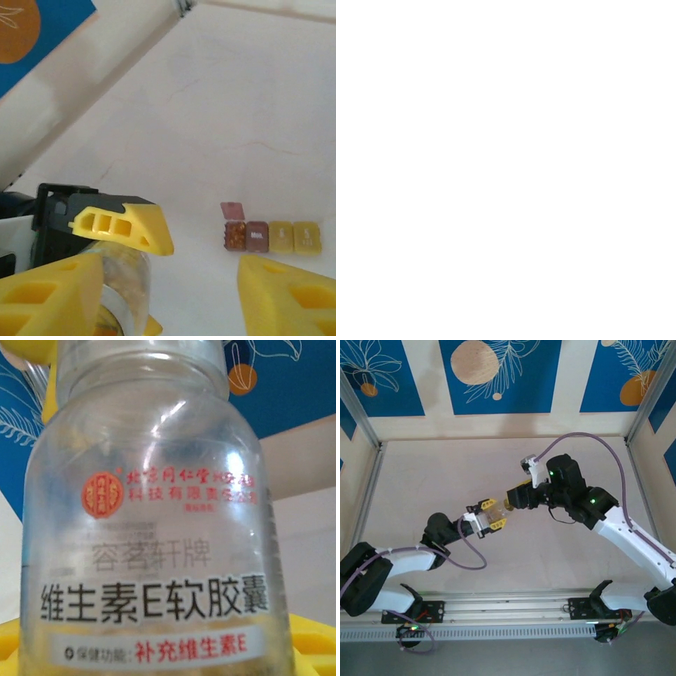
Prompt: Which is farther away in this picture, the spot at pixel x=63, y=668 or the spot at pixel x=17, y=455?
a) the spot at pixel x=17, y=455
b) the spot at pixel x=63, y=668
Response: a)

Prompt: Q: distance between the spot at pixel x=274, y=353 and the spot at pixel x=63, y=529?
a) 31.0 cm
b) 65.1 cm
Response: b)

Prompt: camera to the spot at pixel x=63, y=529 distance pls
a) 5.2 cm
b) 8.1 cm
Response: a)

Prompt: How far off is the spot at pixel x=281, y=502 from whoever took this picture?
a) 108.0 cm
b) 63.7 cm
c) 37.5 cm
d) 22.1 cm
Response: b)

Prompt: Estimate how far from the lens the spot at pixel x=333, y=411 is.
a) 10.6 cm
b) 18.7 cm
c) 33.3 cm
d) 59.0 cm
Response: d)

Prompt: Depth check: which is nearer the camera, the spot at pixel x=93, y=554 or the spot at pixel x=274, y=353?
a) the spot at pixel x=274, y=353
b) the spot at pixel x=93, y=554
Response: b)

